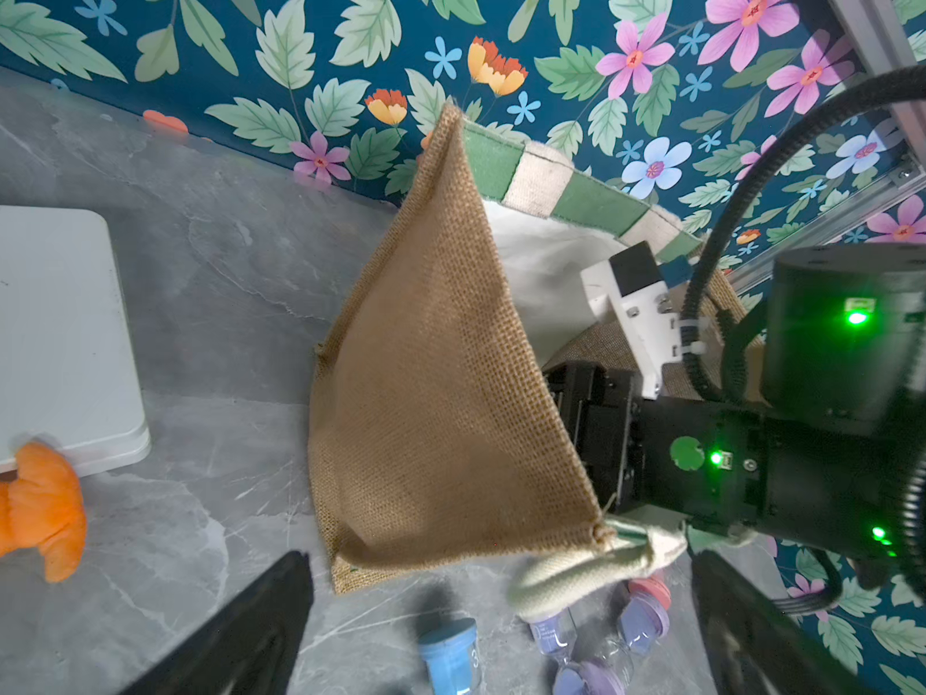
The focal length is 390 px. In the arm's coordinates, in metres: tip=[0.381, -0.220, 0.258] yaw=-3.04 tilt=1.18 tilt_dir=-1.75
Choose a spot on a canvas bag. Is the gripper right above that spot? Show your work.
Canvas bag: pixel (447, 471)
Going straight down, the gripper lands at: (303, 617)
Gap right in the image ≈ 0.009 m
Gap up in the image ≈ 0.042 m
Image right, in the arm's axes = (cos(yaw), sin(yaw)) = (cos(-3.04), sin(-3.04)) = (-0.995, -0.101)
Image up, in the arm's axes = (-sin(yaw), cos(yaw)) = (0.101, -0.995)
Move = gap right × image right + gap up × image up = 0.009 × (-0.995, -0.101) + 0.042 × (0.101, -0.995) = (-0.005, -0.043) m
New position = tip + move = (0.381, -0.220) + (-0.005, -0.043) = (0.376, -0.263) m
Distance to move = √((-0.005)² + (-0.043)²) = 0.043 m
Lined up (within 0.02 m)? 0.043 ≥ 0.02, so no
